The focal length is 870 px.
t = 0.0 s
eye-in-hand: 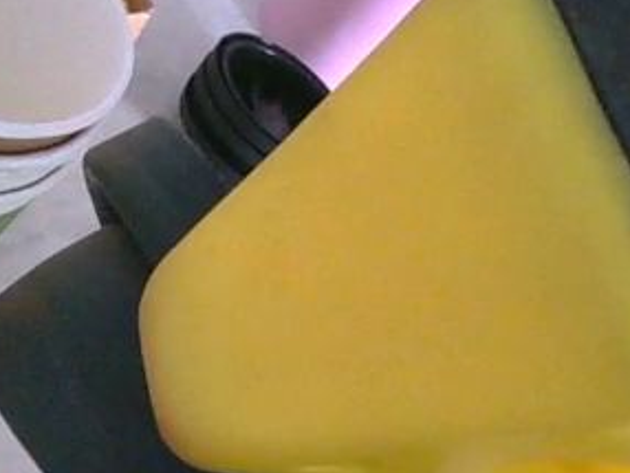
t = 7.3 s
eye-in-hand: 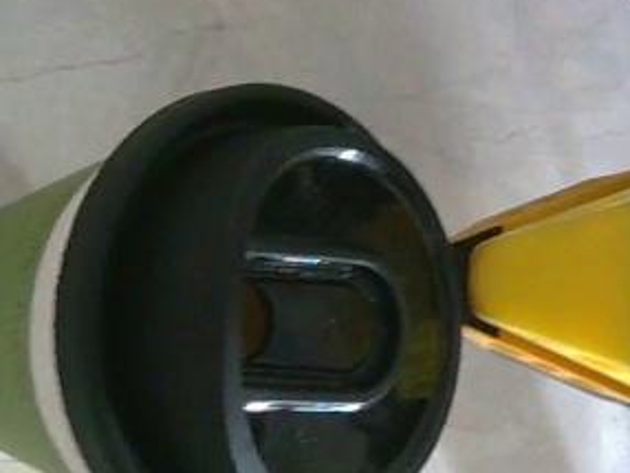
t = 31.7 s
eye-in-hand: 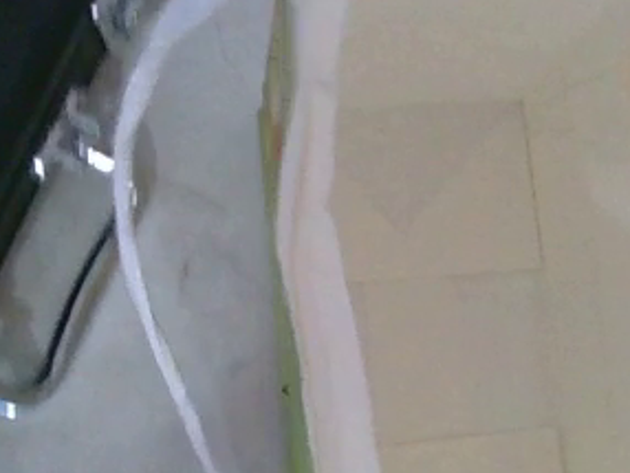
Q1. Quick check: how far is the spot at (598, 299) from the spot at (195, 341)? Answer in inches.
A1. Approximately 6.0 inches

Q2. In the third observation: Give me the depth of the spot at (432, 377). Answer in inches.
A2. Approximately 12.2 inches

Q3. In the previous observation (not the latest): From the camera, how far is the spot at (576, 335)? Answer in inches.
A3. Approximately 6.5 inches

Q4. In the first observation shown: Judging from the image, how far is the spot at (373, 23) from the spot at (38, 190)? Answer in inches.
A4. Approximately 11.5 inches

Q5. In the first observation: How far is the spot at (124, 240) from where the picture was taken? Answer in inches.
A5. Approximately 3.1 inches

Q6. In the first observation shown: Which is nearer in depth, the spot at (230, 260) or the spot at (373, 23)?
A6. The spot at (230, 260)

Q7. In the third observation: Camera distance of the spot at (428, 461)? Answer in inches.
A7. Approximately 12.0 inches

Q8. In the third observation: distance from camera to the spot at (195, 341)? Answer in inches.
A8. Approximately 13.4 inches

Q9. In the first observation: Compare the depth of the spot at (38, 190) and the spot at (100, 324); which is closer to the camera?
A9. The spot at (100, 324)

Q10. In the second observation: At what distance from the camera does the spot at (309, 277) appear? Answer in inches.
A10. Approximately 5.9 inches

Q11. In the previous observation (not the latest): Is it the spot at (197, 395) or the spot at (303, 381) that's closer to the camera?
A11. The spot at (197, 395)

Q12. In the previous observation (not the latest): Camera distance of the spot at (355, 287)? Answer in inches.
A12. Approximately 6.2 inches

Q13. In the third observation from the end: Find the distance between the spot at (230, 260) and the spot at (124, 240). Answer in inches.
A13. Approximately 0.7 inches

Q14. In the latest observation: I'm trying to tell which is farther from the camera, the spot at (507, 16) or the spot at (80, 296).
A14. The spot at (80, 296)

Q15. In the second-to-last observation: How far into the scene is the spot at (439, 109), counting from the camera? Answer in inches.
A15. Approximately 15.1 inches

